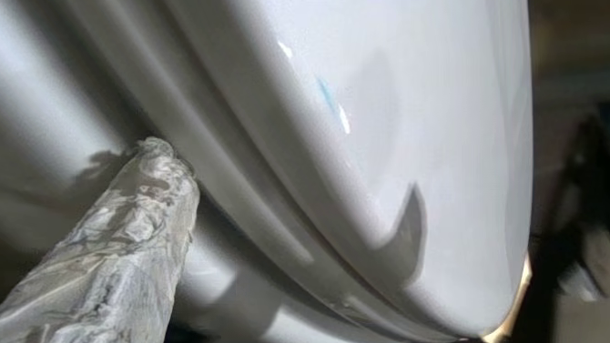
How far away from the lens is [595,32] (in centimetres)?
130.8

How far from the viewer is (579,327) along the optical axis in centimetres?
39.7

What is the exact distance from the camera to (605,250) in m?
0.43

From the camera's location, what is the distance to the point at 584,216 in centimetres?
46.6

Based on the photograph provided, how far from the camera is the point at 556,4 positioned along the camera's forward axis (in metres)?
1.32

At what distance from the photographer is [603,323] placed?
392 millimetres
